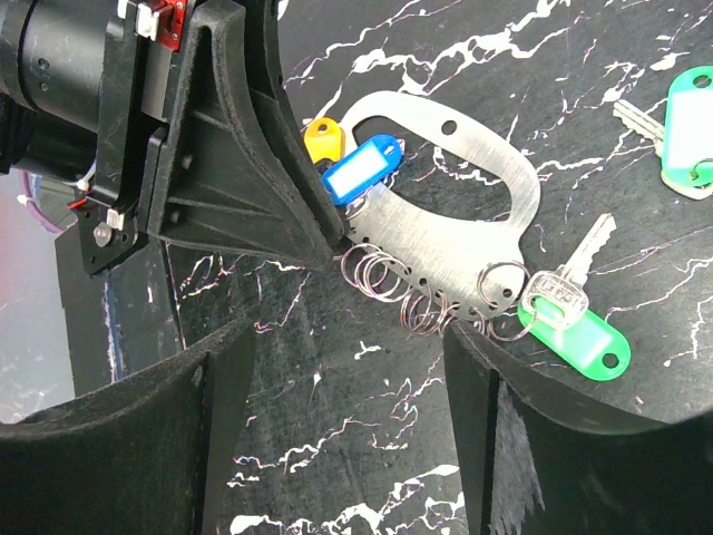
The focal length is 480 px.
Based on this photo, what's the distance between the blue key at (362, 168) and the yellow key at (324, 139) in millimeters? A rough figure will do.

35 millimetres

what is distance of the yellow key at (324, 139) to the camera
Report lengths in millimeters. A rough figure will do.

272 millimetres

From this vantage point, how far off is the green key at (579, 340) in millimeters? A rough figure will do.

192 millimetres

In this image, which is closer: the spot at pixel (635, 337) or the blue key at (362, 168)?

The spot at pixel (635, 337)

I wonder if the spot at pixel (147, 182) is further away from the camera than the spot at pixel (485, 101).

Nope

